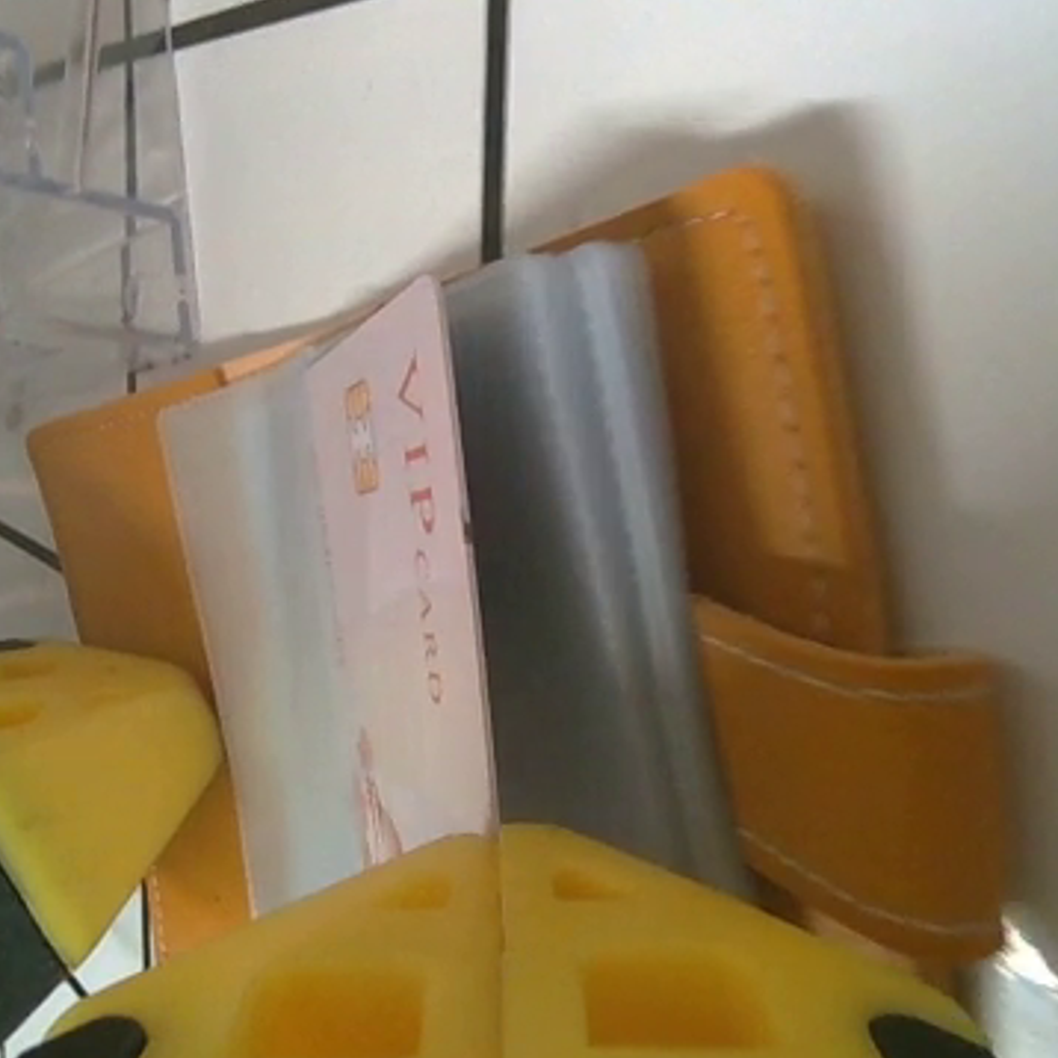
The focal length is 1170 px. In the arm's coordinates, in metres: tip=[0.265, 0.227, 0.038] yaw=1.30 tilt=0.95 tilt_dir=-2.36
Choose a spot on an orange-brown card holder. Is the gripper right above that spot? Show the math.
Orange-brown card holder: pixel (834, 633)
Spot straight below the gripper: (603, 859)
Offset right in the picture ≈ 0.015 m
Offset up in the picture ≈ 0.020 m
Picture right, in the arm's axes = (cos(yaw), sin(yaw)) = (cos(1.30), sin(1.30)) = (0.267, 0.964)
Picture up, in the arm's axes = (-sin(yaw), cos(yaw)) = (-0.964, 0.267)
Move = offset right × picture right + offset up × picture up = 0.015 × (0.267, 0.964) + 0.020 × (-0.964, 0.267) = (-0.015, 0.020) m
Goal = tip + move = (0.265, 0.227) + (-0.015, 0.020) = (0.250, 0.247) m
Distance to move = √((-0.015)² + 0.020²) = 0.025 m
Lined up (within 0.02 m)? 0.025 ≥ 0.02, so no
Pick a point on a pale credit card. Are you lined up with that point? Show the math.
Pale credit card: pixel (406, 598)
Spot straight below the gripper: (603, 859)
Offset right in the picture ≈ -0.013 m
Offset up in the picture ≈ 0.022 m
Picture right, in the arm's axes = (cos(yaw), sin(yaw)) = (cos(1.30), sin(1.30)) = (0.267, 0.964)
Picture up, in the arm's axes = (-sin(yaw), cos(yaw)) = (-0.964, 0.267)
Move = offset right × picture right + offset up × picture up = -0.013 × (0.267, 0.964) + 0.022 × (-0.964, 0.267) = (-0.025, -0.007) m
Goal = tip + move = (0.265, 0.227) + (-0.025, -0.007) = (0.240, 0.220) m
Distance to move = √((-0.025)² + (-0.007)²) = 0.026 m
Lined up (within 0.02 m)? 0.026 ≥ 0.02, so no
